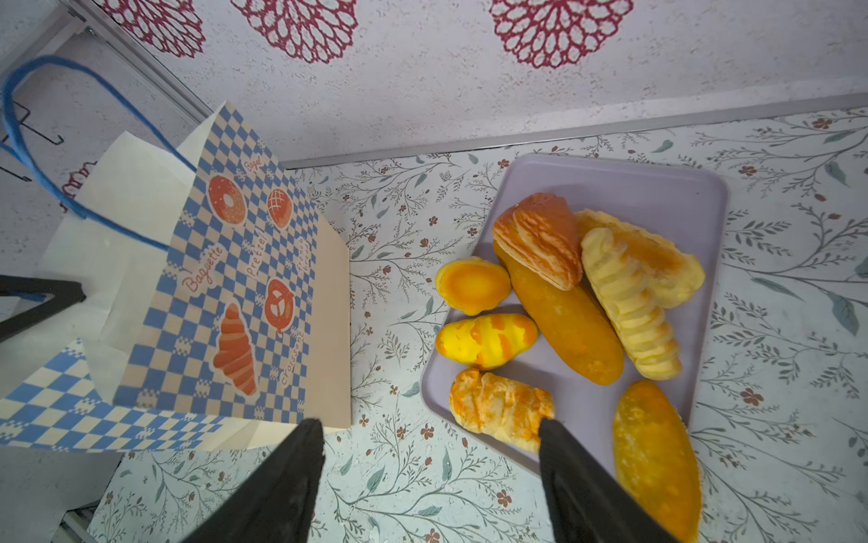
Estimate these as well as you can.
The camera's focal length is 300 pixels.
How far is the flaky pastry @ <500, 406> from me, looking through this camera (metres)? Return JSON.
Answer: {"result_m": 0.312}
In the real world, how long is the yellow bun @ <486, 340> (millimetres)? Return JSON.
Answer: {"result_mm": 121}
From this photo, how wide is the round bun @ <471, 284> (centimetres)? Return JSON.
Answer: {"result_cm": 8.6}
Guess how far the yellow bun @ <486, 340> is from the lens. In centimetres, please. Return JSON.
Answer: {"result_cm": 35.2}
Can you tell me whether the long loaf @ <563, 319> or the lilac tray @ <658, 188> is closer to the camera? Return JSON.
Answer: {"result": "long loaf"}
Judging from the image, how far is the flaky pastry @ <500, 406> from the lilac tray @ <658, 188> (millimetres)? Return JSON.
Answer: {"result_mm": 328}
